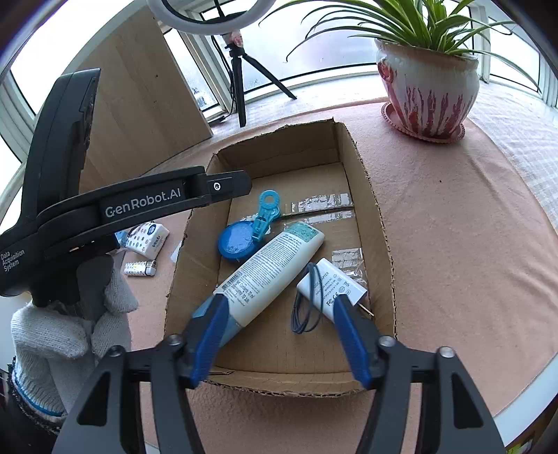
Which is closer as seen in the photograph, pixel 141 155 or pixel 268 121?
pixel 268 121

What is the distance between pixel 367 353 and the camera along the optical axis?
0.068 metres

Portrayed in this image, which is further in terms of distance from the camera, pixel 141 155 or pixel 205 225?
pixel 141 155

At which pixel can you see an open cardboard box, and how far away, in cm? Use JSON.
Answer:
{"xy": [362, 182], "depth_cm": 17.5}

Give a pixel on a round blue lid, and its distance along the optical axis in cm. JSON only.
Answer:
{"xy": [237, 240], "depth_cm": 22.9}

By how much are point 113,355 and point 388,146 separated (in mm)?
351

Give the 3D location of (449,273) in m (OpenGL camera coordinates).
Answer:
(0.162, -0.030, -0.158)

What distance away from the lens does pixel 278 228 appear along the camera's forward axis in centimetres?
23.9

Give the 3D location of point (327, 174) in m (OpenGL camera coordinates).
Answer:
(0.060, 0.086, -0.255)

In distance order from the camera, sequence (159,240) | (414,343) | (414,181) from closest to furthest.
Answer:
(414,343) → (414,181) → (159,240)

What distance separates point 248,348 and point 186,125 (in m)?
0.473

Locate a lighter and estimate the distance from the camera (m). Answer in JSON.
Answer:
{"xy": [138, 268], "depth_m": 0.280}

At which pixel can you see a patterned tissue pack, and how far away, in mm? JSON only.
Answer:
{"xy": [148, 237], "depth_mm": 280}

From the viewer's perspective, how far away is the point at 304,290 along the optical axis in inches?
6.56

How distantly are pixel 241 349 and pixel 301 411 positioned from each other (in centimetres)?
8.1

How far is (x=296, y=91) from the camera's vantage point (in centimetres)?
45.0

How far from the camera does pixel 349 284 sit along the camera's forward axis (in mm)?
156

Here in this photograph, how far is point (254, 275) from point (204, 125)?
0.407m

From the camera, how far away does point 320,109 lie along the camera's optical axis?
1.163ft

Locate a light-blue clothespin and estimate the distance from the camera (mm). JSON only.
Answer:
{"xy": [265, 213], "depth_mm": 224}

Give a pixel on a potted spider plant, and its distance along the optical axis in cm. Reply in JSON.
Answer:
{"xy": [427, 90], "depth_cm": 16.4}

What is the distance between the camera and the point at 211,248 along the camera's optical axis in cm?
23.0

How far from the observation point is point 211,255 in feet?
0.752
